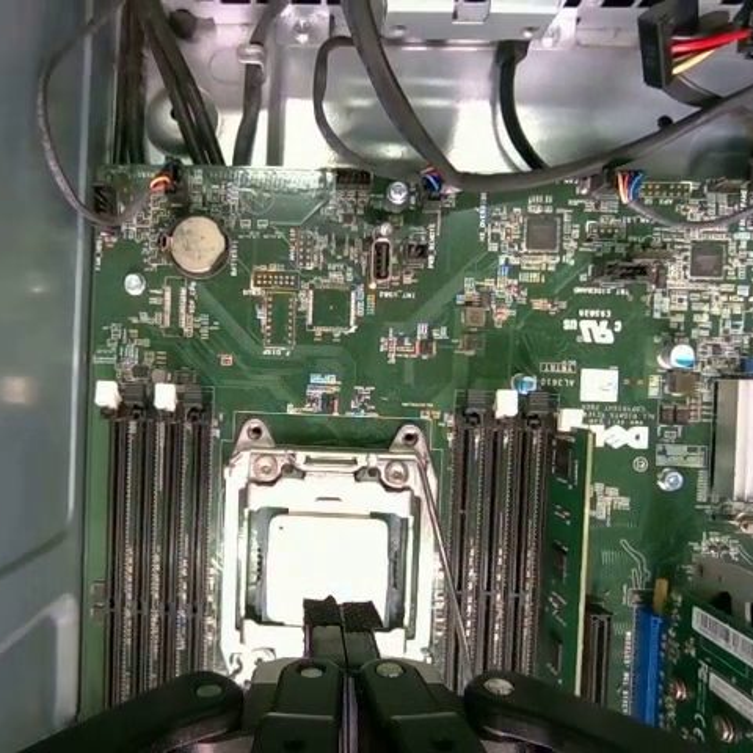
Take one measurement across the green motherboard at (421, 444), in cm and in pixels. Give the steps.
True span ≈ 22.4 cm
Opposite edges: (90, 440), (711, 449)
Span in the image = √((711 - 90)² + (449 - 440)²) = 621 px
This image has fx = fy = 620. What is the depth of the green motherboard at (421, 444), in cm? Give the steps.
Depth = focal length · true span / span in the image = 620 · 22.4 / 621 = 22.4 cm
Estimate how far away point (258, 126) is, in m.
0.240
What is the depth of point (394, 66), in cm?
23.6
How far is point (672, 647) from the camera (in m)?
0.202
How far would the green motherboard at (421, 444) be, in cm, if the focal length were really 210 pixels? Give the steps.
Depth = focal length · true span / span in the image = 210 · 22.4 / 621 = 7.6 cm
